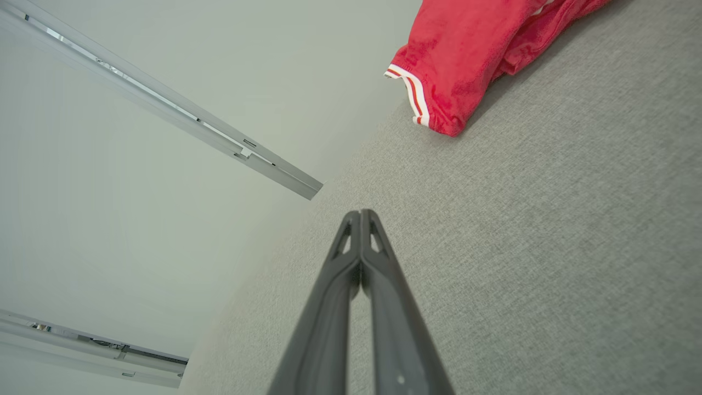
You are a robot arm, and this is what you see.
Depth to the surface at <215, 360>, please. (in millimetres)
Estimated at 435 mm.
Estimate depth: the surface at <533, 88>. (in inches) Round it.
8 in, roughly.
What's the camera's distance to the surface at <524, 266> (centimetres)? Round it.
About 15 cm from the camera.
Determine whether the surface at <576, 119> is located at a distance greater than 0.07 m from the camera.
yes
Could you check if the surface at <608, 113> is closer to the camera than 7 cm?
no
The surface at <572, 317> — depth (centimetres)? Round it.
Estimated at 13 cm.
